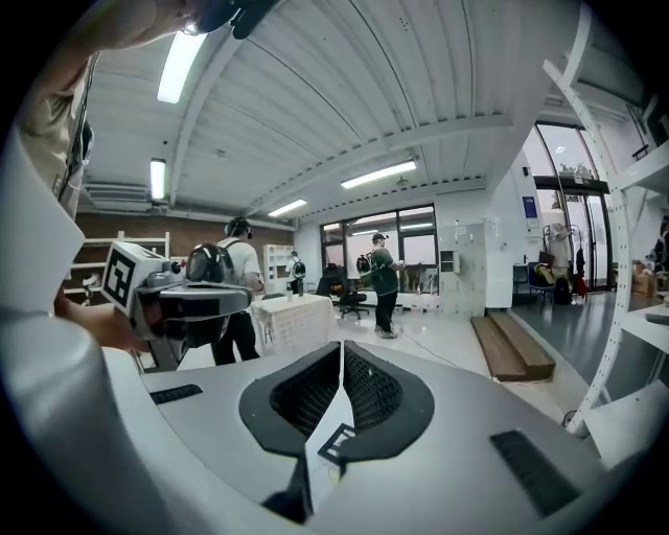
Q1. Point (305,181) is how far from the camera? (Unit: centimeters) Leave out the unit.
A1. 264.4

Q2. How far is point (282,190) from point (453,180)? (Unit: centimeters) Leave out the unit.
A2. 369.8

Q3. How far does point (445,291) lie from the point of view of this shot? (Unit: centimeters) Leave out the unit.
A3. 279.7

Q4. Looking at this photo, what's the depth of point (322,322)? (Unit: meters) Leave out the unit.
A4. 1.900

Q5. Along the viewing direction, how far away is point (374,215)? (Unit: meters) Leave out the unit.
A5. 4.323

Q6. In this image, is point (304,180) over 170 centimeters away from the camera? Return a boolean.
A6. true

